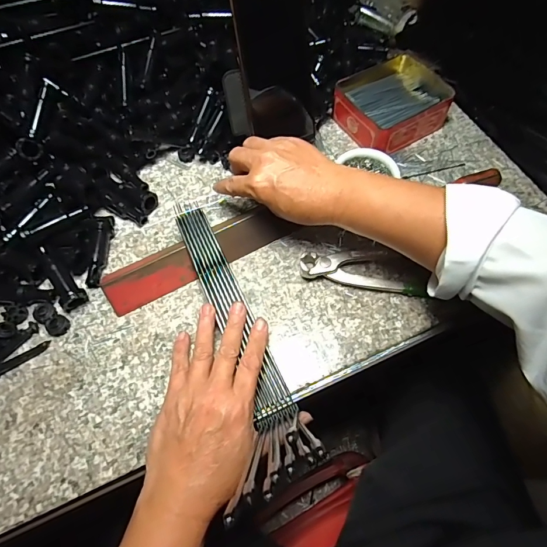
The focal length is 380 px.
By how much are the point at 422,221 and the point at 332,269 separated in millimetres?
112

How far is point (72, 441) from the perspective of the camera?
1.092ft

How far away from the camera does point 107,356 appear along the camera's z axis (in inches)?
14.35

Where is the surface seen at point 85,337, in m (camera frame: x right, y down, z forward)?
(-0.178, 0.060, 0.373)

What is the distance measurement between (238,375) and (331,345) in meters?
0.093

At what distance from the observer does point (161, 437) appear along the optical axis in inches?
12.04

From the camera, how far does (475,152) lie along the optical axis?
470 mm

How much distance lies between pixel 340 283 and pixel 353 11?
477 mm

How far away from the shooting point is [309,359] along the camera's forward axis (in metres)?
0.355

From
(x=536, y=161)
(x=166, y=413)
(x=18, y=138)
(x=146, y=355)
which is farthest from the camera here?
(x=536, y=161)

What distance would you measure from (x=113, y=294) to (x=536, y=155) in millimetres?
517

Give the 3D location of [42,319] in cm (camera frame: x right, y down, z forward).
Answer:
(-22.0, 4.3, 37.6)

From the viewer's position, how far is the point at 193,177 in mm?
463

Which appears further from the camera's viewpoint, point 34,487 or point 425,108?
point 425,108

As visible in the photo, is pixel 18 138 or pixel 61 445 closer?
pixel 61 445

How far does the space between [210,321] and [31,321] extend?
176 millimetres

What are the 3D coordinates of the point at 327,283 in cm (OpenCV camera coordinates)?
(5.6, 1.0, 39.1)

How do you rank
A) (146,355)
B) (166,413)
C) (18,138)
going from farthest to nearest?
(18,138) > (146,355) > (166,413)

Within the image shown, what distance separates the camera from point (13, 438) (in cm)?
33.6

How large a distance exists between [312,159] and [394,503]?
0.370 metres

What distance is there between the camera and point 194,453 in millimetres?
294

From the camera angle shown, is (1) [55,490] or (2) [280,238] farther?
(2) [280,238]

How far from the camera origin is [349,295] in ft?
1.258
